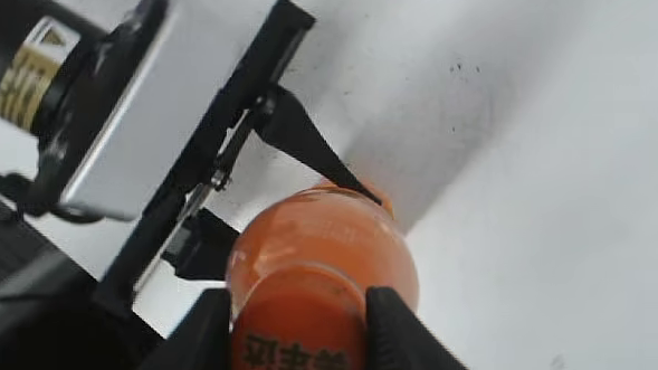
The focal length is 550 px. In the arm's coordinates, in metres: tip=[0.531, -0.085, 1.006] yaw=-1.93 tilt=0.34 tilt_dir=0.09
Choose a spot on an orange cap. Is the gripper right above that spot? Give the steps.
Orange cap: pixel (297, 354)
Going straight down, the gripper lands at: (300, 333)
Error right in the image ≈ 0.000 m
Error up in the image ≈ -0.002 m
Image right, in the arm's axes = (cos(yaw), sin(yaw)) = (cos(-1.93), sin(-1.93)) = (-0.352, -0.936)
Image up, in the arm's axes = (-sin(yaw), cos(yaw)) = (0.936, -0.352)
Move = error right × image right + error up × image up = 0.000 × (-0.352, -0.936) + (-0.002) × (0.936, -0.352) = (-0.002, 0.001) m
Goal = tip + move = (0.531, -0.085) + (-0.002, 0.001) = (0.529, -0.084) m
Distance to move = √((-0.002)² + 0.001²) = 0.002 m
Lined up (within 0.02 m)? 0.002 < 0.02, so yes
